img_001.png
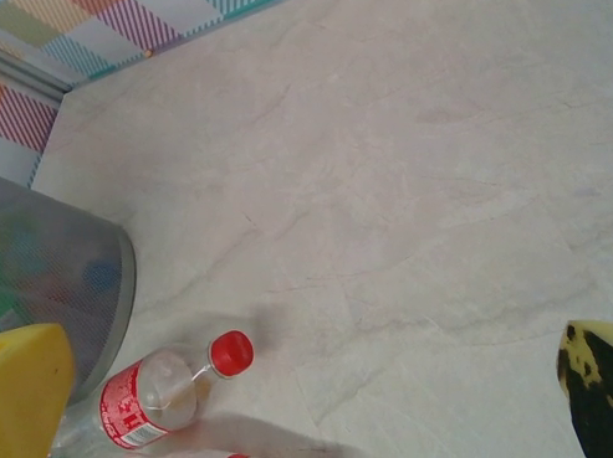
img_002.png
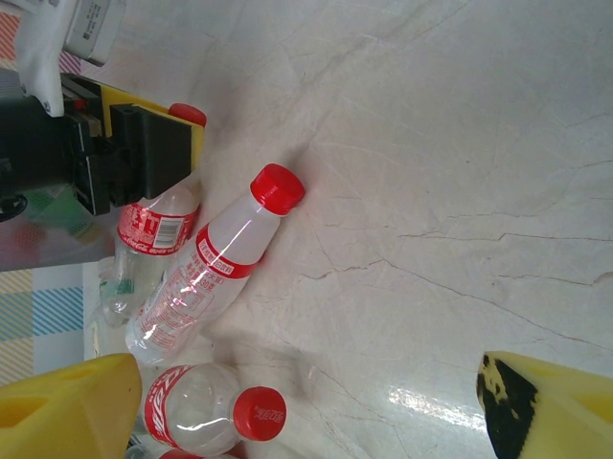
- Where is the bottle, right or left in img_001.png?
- left
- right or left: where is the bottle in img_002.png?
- left
